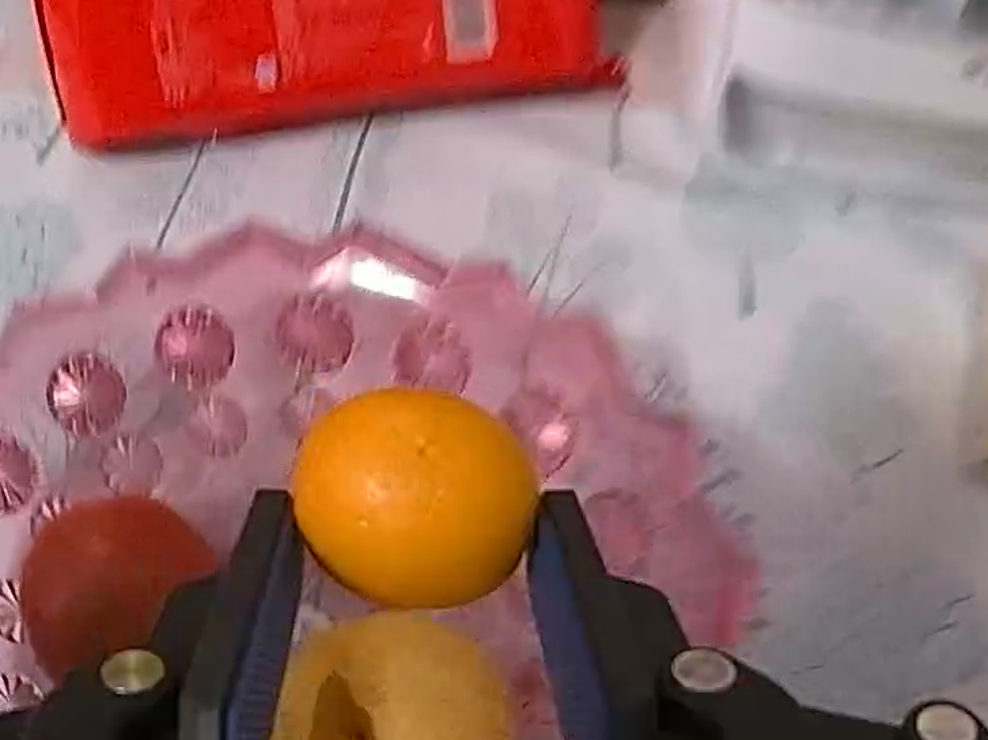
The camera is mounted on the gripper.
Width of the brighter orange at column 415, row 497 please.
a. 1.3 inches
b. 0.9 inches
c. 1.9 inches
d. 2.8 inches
a. 1.3 inches

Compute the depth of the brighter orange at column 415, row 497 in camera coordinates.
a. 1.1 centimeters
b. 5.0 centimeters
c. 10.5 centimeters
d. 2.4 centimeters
c. 10.5 centimeters

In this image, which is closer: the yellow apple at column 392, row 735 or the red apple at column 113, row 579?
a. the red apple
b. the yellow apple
b. the yellow apple

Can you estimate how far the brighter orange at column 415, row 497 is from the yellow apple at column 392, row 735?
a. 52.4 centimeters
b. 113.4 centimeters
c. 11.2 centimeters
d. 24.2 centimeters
c. 11.2 centimeters

